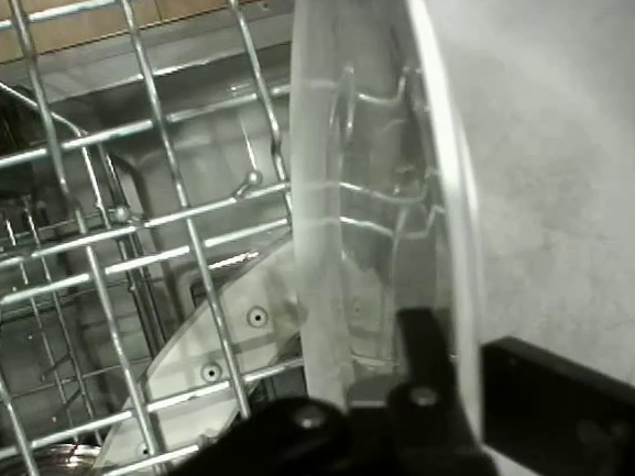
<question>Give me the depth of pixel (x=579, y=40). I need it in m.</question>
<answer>That's 0.196 m.</answer>
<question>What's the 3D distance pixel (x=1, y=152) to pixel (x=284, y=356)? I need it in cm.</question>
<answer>Close to 30.2 cm.</answer>
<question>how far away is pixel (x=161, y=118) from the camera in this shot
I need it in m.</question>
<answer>Approximately 0.316 m.</answer>
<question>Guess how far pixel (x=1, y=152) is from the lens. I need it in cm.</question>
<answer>Roughly 55.5 cm from the viewpoint.</answer>
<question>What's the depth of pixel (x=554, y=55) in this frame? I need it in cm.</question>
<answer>Maybe 20.4 cm.</answer>
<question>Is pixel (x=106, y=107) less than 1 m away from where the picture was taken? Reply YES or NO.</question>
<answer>YES</answer>
